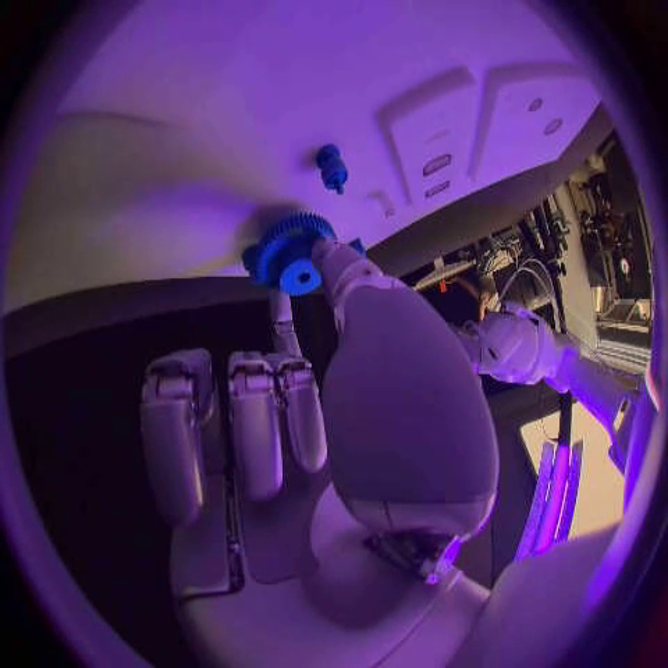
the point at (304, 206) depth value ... 4.9 inches
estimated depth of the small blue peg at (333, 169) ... 3.3 inches
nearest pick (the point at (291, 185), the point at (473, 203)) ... The point at (291, 185)
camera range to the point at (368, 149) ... 3.5 inches
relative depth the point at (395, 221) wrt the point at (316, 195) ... 3.3 inches
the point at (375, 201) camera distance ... 5.7 inches
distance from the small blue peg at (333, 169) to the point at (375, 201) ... 3.1 inches
